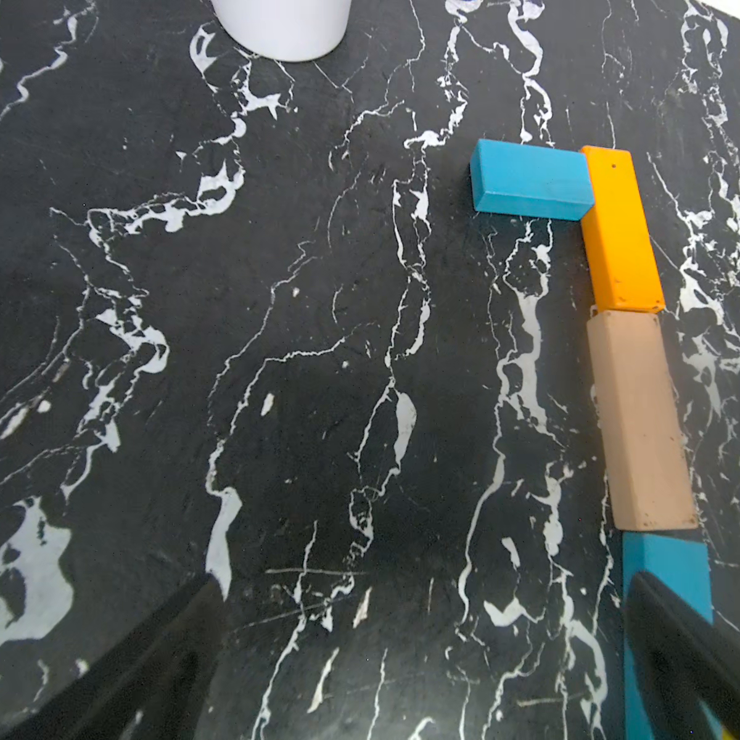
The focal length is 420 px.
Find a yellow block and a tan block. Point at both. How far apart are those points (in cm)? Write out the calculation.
Yellow block: pixel (624, 275), depth ~ 20.0 cm
Tan block: pixel (633, 381), depth ~ 18.4 cm
Gap across the image ~ 4.7 cm
Depth gap = 20.0 - 18.4 = 1.6 cm
Straight-line distance = sqrt(gap across the image**2 + depth gap**2) = sqrt(4.7**2 + 1.6**2) = 5.0 cm
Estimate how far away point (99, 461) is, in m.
0.143
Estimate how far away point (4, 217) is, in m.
0.159
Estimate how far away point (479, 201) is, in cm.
20.3
